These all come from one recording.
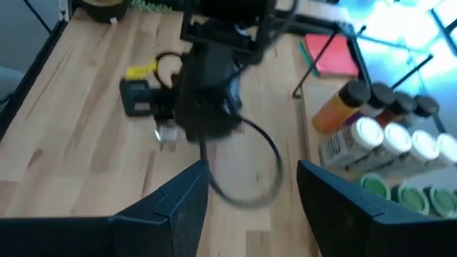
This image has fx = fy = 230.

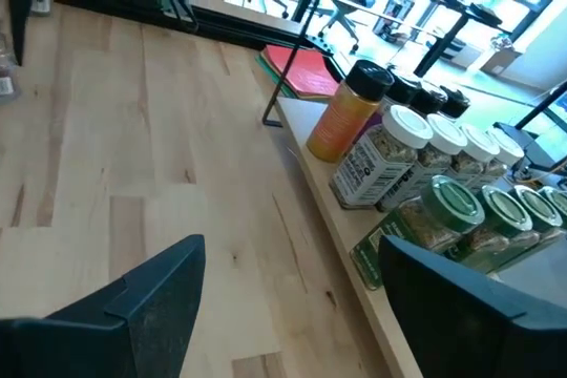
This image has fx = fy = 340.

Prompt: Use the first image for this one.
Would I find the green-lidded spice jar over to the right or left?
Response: right

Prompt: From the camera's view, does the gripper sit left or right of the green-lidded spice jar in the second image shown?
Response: left

